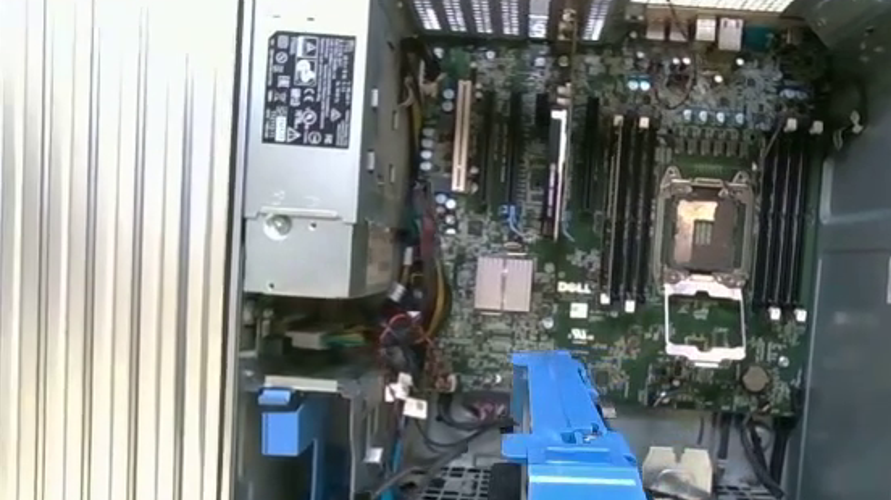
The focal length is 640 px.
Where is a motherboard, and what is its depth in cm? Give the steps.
Position in the image: (627, 189)
Opposite edges: (602, 396), (627, 37)
Apparent size = √((627 − 602)² + (396 − 37)²) = 360 px
True size ≈ 28.9 cm
Depth = focal length × true size ÷ apparent size = 640 × 28.9 ÷ 360 = 51.4 cm
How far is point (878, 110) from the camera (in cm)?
43.6
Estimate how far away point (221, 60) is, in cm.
54.1
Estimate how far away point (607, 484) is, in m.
0.113
